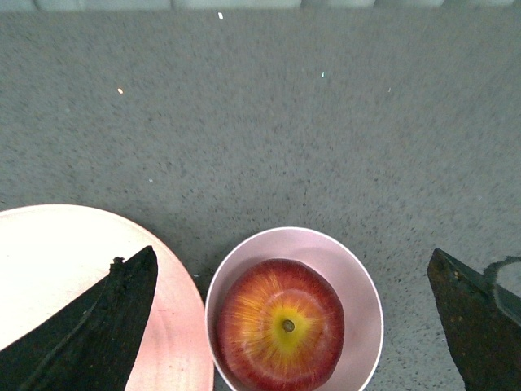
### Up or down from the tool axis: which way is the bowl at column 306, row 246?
down

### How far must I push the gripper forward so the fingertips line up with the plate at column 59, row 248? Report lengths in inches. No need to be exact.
~4 inches

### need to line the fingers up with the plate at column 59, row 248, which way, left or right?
left

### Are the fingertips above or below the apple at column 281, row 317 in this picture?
above

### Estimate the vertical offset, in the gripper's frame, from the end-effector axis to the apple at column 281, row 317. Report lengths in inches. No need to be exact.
down: 3 inches

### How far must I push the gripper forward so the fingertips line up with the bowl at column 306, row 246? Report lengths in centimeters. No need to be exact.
~12 centimeters

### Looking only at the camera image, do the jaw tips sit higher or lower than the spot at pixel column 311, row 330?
higher

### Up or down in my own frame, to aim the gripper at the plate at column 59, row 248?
down

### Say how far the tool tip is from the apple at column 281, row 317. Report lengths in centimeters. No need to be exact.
~10 centimeters

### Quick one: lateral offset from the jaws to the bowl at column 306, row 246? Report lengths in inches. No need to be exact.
right: 1 inch

